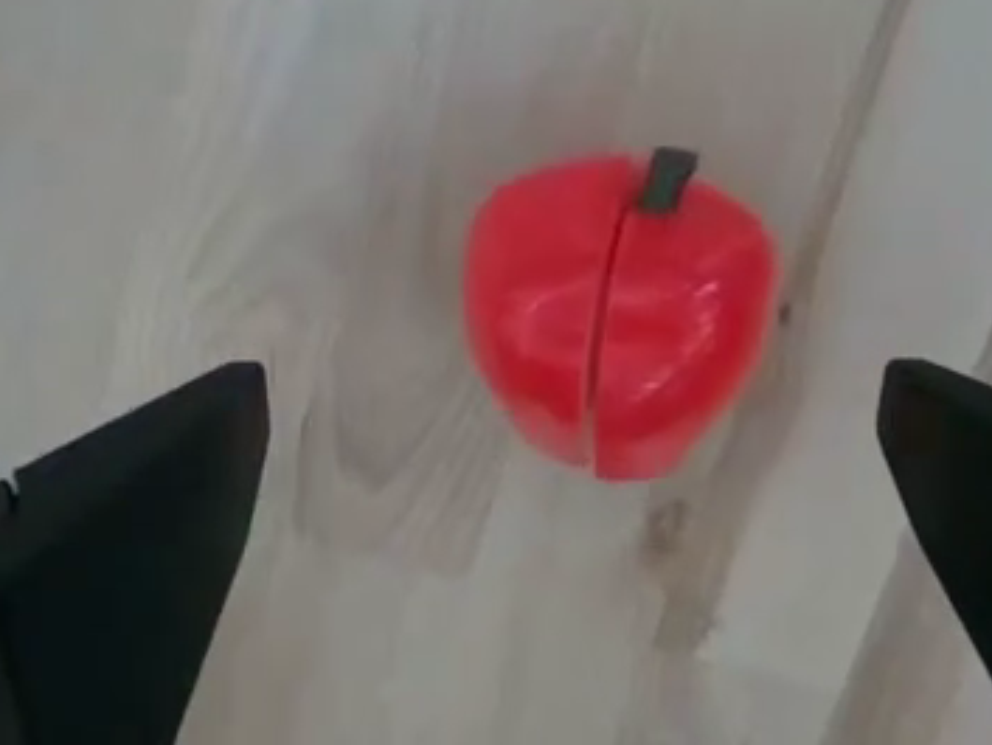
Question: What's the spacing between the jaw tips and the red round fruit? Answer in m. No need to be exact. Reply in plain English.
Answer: The red round fruit is 0.04 meters away.

